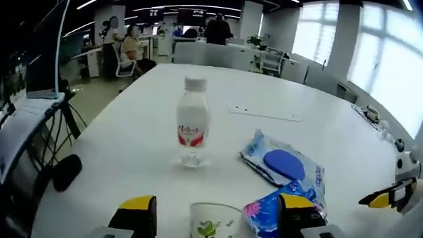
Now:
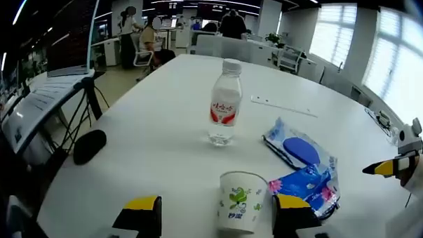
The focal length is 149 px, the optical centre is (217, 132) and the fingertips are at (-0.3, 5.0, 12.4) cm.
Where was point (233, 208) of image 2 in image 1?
out of view
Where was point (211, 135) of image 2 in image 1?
[182, 156]
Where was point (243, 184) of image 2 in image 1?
[212, 217]
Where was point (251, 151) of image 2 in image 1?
[227, 170]
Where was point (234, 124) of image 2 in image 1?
[204, 145]
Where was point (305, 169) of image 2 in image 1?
[288, 186]
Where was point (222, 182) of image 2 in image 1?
[191, 212]
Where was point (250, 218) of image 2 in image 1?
out of view
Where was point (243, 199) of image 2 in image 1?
[211, 232]
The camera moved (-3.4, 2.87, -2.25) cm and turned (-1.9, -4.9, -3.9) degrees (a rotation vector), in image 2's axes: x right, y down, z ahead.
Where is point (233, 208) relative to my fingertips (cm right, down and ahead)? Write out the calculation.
Match in image 1: out of view, so can't triangulate
Depth ~ 16.5 cm
Right of the camera ~ 2.0 cm
Down from the camera ~ 9.4 cm
From the fingertips = (right, down, depth) - fingertips = (2.0, 9.4, 16.5) - (-0.3, 5.0, 12.4) = (2.3, 4.4, 4.1) cm
Would closing now pinch that exact spot? no
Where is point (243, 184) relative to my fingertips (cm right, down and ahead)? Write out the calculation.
Match in image 1: (212, 217)
Lens distortion: too large to triangulate
Depth ~ 18.5 cm
Right of the camera ~ 3.5 cm
Down from the camera ~ 6.8 cm
From the fingertips = (right, down, depth) - fingertips = (3.5, 6.8, 18.5) - (-0.3, 5.0, 12.4) = (3.8, 1.8, 6.1) cm
Would closing now pinch that exact spot? no
